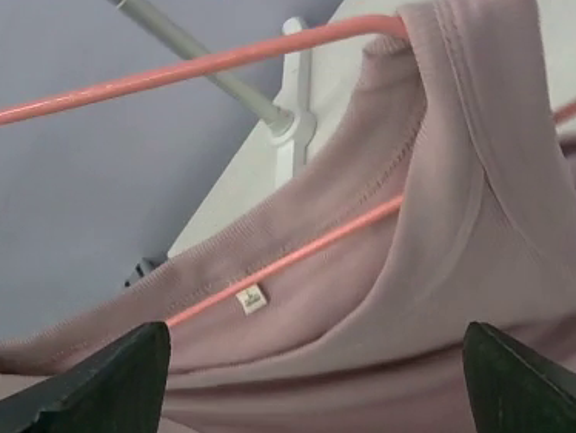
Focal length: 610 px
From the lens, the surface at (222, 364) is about 25.5 centimetres away.
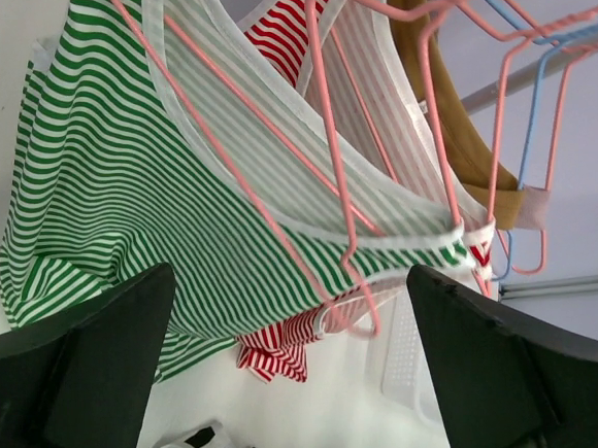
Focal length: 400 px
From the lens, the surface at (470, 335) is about 9.9 centimetres away.
